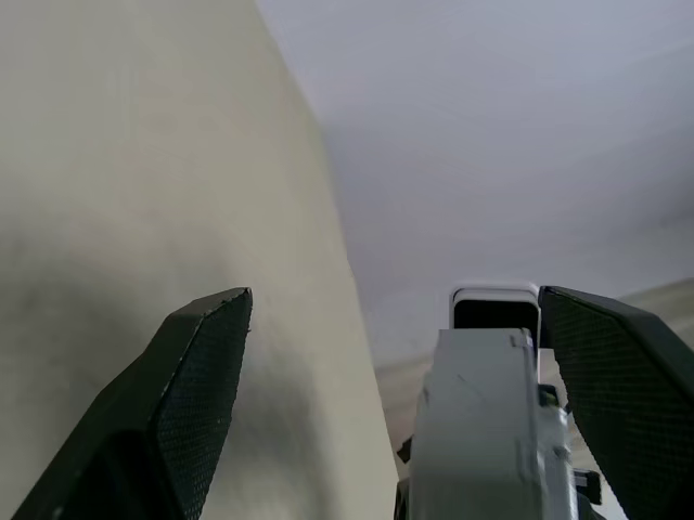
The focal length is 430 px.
pixel (480, 477) rearward offset from pixel (207, 465) (centimetres): 2.5
pixel (650, 376) camera distance (centimetres): 6.5
camera-to-pixel (634, 356) distance (centimetres): 6.9
pixel (629, 458) range from camera (centimetres): 7.2
